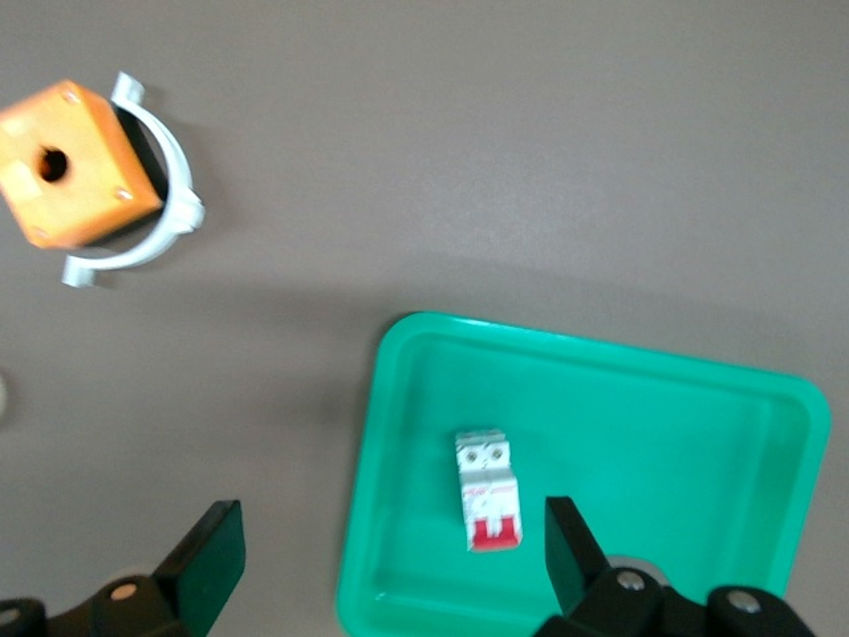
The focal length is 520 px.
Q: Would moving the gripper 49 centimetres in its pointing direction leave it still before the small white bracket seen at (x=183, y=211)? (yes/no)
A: no
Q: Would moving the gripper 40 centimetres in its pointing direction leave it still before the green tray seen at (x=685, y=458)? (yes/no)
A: no
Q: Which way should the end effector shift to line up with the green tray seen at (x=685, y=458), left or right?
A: right
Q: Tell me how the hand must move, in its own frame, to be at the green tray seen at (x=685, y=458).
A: right: 21.2 centimetres / down: 7.4 centimetres / forward: 22.2 centimetres
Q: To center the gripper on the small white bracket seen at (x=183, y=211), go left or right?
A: left
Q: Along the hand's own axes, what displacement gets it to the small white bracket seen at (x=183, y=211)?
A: left: 16.0 centimetres / up: 11.3 centimetres / forward: 21.4 centimetres
